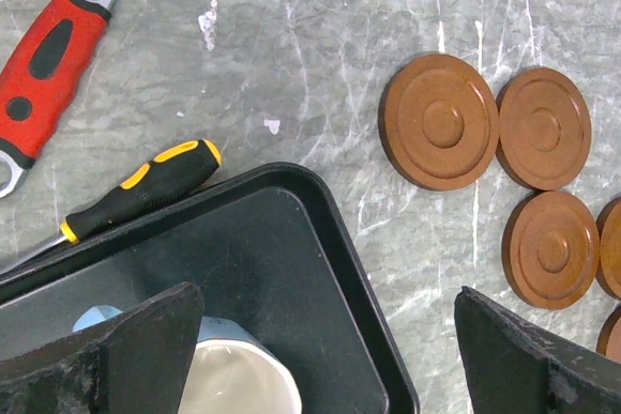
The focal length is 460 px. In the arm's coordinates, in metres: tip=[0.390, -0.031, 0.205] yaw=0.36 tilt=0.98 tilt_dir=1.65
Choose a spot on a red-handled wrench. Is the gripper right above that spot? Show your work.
Red-handled wrench: pixel (34, 87)
Going straight down, the gripper lands at: (234, 272)
Error right in the picture ≈ -0.120 m
Error up in the picture ≈ 0.109 m
Picture right, in the arm's axes = (cos(yaw), sin(yaw)) = (cos(0.36), sin(0.36)) = (0.936, 0.352)
Picture up, in the arm's axes = (-sin(yaw), cos(yaw)) = (-0.352, 0.936)
Move = error right × picture right + error up × picture up = -0.120 × (0.936, 0.352) + 0.109 × (-0.352, 0.936) = (-0.151, 0.060) m
Target = tip + move = (0.390, -0.031) + (-0.151, 0.060) = (0.239, 0.029) m
Length of the move = √((-0.151)² + 0.060²) = 0.162 m
Lined up (within 0.02 m)? 0.162 ≥ 0.02, so no
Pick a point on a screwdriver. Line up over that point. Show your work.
Screwdriver: pixel (186, 164)
Going straight down, the gripper lands at: (234, 272)
Error right in the picture ≈ -0.036 m
Error up in the picture ≈ 0.069 m
Picture right, in the arm's axes = (cos(yaw), sin(yaw)) = (cos(0.36), sin(0.36)) = (0.936, 0.352)
Picture up, in the arm's axes = (-sin(yaw), cos(yaw)) = (-0.352, 0.936)
Move = error right × picture right + error up × picture up = -0.036 × (0.936, 0.352) + 0.069 × (-0.352, 0.936) = (-0.058, 0.052) m
Target = tip + move = (0.390, -0.031) + (-0.058, 0.052) = (0.332, 0.021) m
Length of the move = √((-0.058)² + 0.052²) = 0.078 m
Lined up to begin with (within 0.02 m)? 0.078 ≥ 0.02, so no
